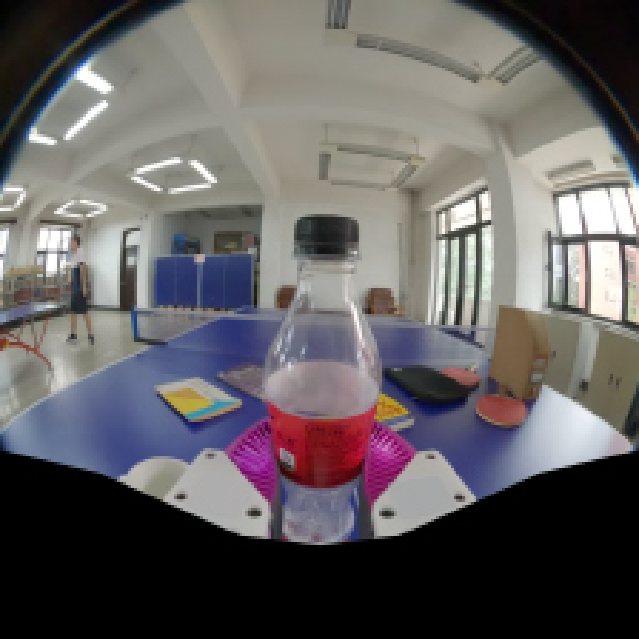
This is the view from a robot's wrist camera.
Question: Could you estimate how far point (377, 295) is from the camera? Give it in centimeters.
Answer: 594.0 centimeters

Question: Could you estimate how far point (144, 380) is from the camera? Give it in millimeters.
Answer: 564 millimeters

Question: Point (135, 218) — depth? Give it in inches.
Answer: 242.4 inches

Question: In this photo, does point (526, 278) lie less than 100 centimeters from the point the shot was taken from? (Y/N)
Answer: N

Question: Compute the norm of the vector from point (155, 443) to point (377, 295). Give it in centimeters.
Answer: 591.9 centimeters

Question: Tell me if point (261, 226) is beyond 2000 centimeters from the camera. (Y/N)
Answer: N

